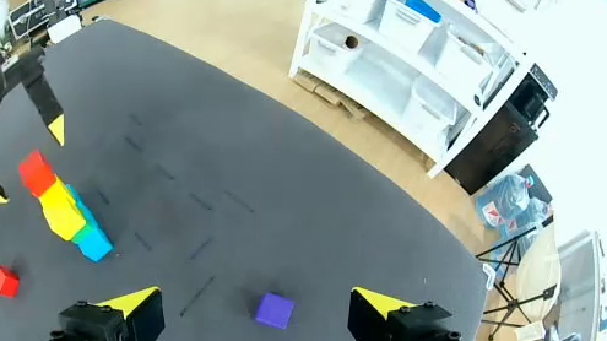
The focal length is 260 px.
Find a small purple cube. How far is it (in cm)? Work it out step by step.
Location: (275, 308)
Edges: (259, 305), (290, 316)
Size in the image = √((290 - 259)² + (316 - 305)²) = 33 px
True size ≈ 3.1 cm
Distance = focal length · true size / size in the image = 260 · 3.1 / 33 = 24.4 cm
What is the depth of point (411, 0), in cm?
87.6
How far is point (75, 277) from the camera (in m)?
0.240
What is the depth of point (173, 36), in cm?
168.9
